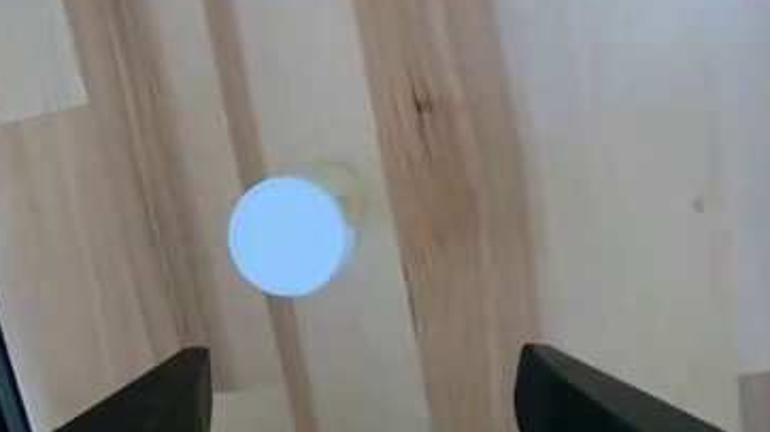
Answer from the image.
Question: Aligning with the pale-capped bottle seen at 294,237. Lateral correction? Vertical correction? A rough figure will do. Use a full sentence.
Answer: The horizontal and vertical correction to target the pale-capped bottle seen at 294,237 is 12 mm left and 8 mm up.

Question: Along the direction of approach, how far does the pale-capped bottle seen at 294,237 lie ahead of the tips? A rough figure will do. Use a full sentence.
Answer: The approach-axis offset between the TCP and the pale-capped bottle seen at 294,237 is 46 mm.

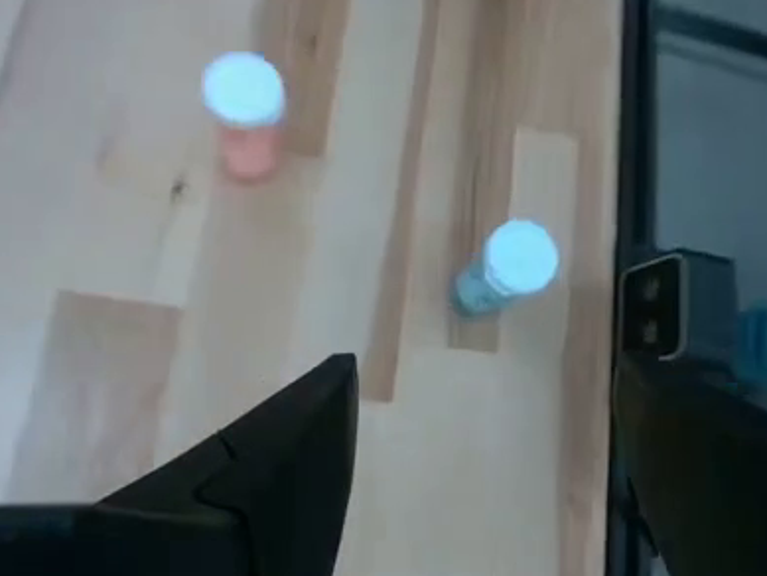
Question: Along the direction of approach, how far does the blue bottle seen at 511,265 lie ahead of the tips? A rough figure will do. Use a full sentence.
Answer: The approach-axis offset between the TCP and the blue bottle seen at 511,265 is 116 mm.

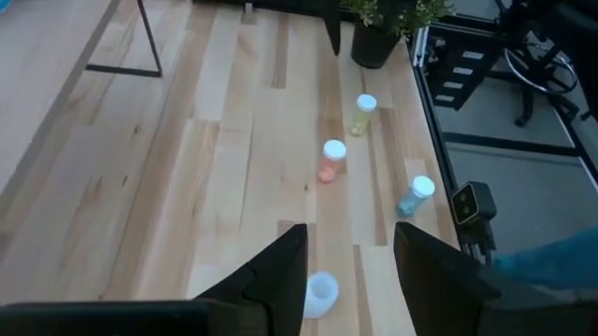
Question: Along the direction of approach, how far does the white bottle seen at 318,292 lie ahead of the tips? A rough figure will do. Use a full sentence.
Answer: The approach-axis offset between the TCP and the white bottle seen at 318,292 is 143 mm.

